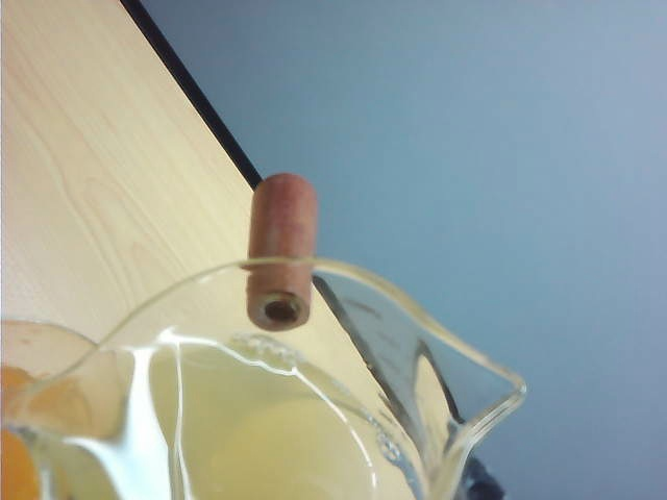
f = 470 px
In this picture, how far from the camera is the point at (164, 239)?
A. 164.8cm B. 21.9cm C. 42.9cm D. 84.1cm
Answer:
C
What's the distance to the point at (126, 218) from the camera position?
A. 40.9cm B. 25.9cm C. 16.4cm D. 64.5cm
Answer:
A
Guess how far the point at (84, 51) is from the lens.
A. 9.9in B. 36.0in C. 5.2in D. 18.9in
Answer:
D
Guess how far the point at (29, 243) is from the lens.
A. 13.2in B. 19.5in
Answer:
A
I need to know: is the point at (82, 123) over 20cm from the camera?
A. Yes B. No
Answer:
A
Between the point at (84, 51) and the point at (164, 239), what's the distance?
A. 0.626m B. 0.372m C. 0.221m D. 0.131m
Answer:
C
